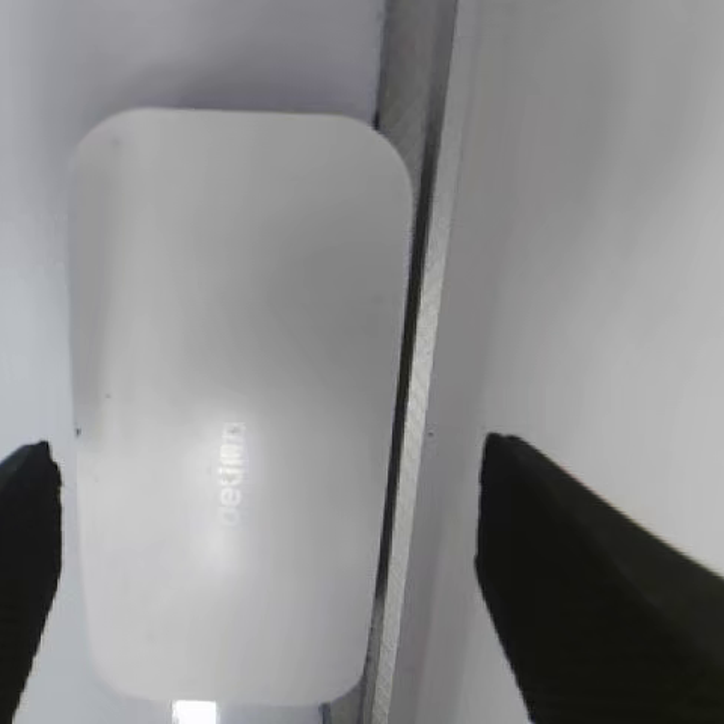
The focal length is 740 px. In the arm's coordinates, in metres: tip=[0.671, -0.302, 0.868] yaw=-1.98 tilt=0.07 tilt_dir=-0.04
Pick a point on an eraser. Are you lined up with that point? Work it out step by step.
Eraser: pixel (240, 406)
Spot straight below the gripper: (267, 416)
Error right in the image ≈ -0.005 m
Error up in the image ≈ 0.002 m
Image right, in the arm's axes = (cos(yaw), sin(yaw)) = (cos(-1.98), sin(-1.98)) = (-0.398, -0.917)
Image up, in the arm's axes = (-sin(yaw), cos(yaw)) = (0.917, -0.398)
Move = error right · image right + error up · image up = -0.005 · (-0.398, -0.917) + 0.002 · (0.917, -0.398) = (0.004, 0.004) m
New position = tip + move = (0.671, -0.302) + (0.004, 0.004) = (0.675, -0.298) m
Distance to move = √(0.004² + 0.004²) = 0.006 m
Lined up (within 0.02 m)? 0.006 < 0.02, so yes
